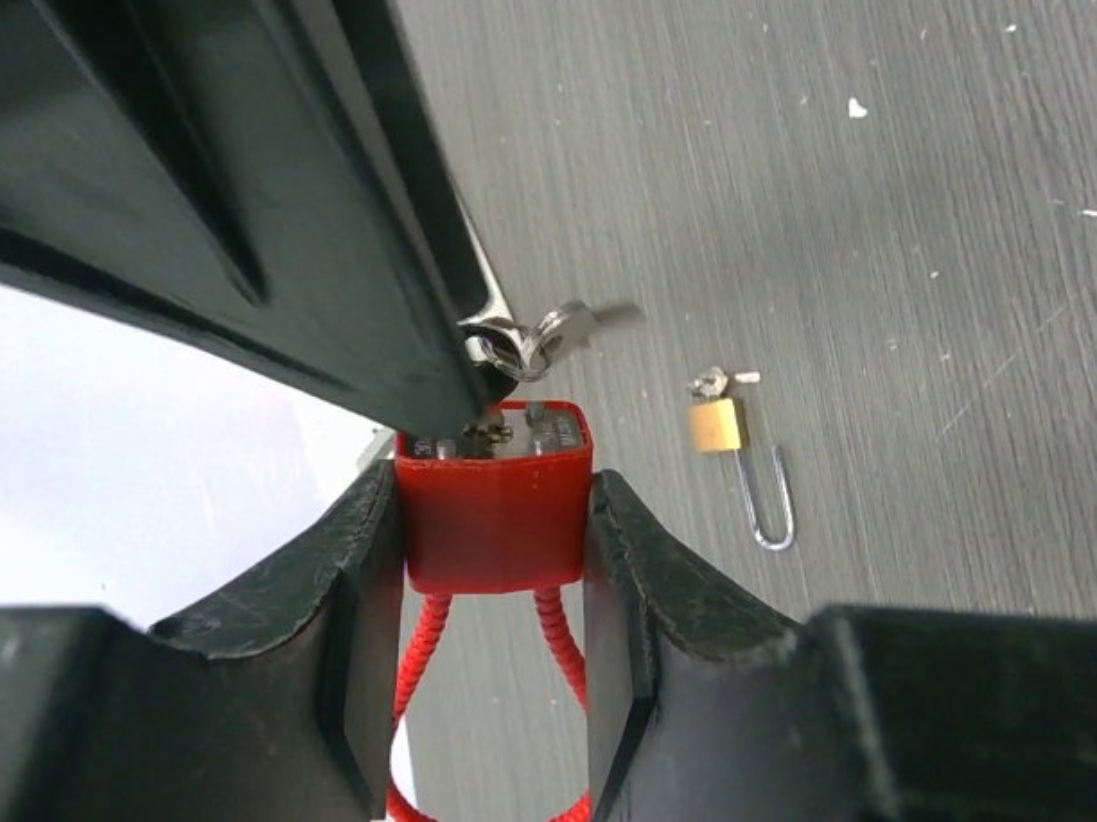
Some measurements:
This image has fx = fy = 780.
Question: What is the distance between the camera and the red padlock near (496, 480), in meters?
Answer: I'd estimate 0.127 m.

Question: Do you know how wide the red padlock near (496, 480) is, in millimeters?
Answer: 31 mm, roughly.

